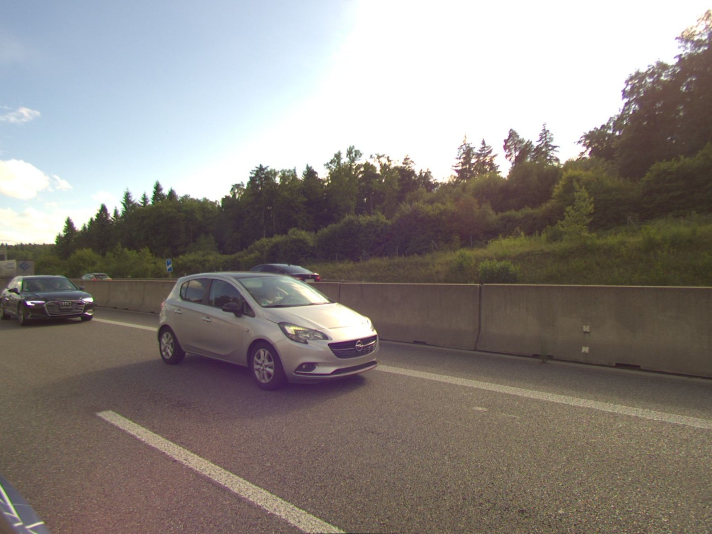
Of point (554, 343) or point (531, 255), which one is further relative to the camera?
point (531, 255)

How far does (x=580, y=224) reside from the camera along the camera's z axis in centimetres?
2885

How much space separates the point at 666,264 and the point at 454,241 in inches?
769

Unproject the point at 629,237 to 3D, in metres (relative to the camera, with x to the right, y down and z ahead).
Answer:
(17.82, -1.84, 29.14)

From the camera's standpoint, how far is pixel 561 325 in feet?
23.4

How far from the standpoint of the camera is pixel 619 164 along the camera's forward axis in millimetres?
60962

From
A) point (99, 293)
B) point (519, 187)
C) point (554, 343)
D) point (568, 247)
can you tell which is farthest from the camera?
point (519, 187)

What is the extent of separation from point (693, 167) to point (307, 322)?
119ft

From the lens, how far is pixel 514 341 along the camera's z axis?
24.8 feet

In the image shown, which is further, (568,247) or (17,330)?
(568,247)

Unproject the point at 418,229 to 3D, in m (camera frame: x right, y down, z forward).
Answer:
(6.26, -3.63, 44.37)

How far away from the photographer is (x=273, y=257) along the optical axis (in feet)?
200

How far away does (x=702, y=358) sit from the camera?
5.92 meters

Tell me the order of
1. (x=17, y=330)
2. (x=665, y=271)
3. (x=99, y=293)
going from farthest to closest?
1. (x=665, y=271)
2. (x=99, y=293)
3. (x=17, y=330)

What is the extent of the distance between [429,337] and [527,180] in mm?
57667

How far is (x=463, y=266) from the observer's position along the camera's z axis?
105ft

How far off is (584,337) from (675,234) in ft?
80.0

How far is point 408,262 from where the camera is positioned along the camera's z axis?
120 ft

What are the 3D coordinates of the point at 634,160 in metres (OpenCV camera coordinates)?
(37.01, -13.71, 59.40)

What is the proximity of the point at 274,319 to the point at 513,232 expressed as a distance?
3700 cm

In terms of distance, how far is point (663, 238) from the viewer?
2589cm

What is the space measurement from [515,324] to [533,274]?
73.6ft
